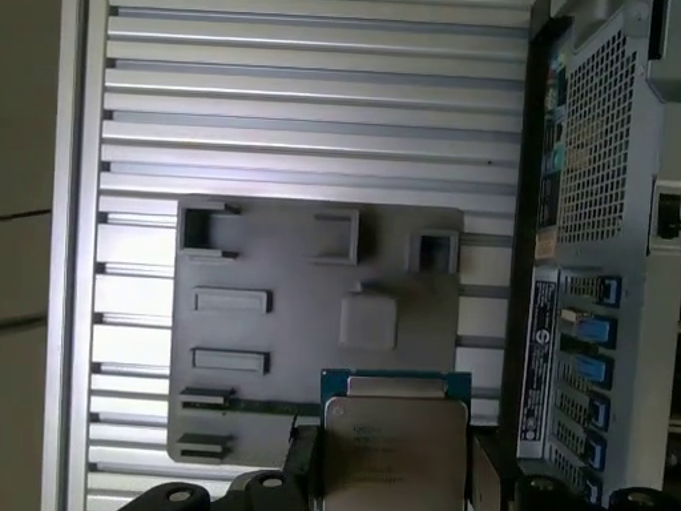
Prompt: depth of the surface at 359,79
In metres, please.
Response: 0.408 metres

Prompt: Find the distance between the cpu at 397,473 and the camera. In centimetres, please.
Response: 15.2 centimetres

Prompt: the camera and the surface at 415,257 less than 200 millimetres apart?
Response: no

